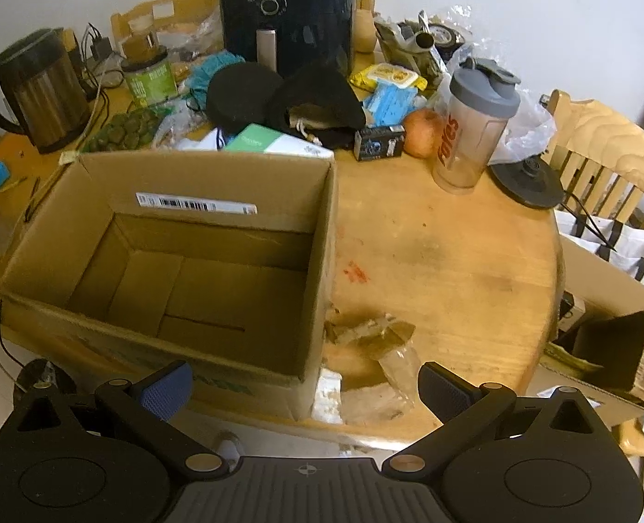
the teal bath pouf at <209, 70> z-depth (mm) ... 490
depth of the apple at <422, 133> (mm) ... 463
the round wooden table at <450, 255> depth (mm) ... 405
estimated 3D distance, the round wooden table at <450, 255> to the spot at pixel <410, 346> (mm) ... 149
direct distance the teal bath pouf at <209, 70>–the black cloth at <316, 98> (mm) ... 217
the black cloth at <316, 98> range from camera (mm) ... 415
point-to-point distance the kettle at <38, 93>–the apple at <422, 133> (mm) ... 684
